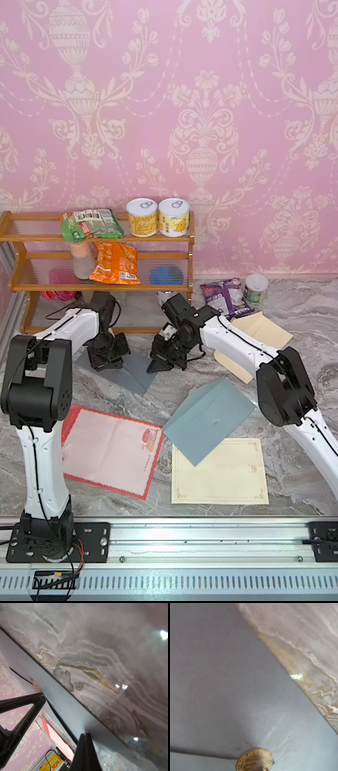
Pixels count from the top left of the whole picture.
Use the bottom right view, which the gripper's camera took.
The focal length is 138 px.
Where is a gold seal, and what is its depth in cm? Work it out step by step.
Position in the image: (253, 763)
Edge pixels: (235, 768), (272, 756)
Span in the image = √((272 − 235)² + (768 − 756)²) = 39 px
True span ≈ 2.5 cm
Distance = focal length × true span / span in the image = 138 × 2.5 / 39 = 8.8 cm
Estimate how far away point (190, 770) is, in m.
0.082
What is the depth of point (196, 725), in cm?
7.3
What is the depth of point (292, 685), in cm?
7.7
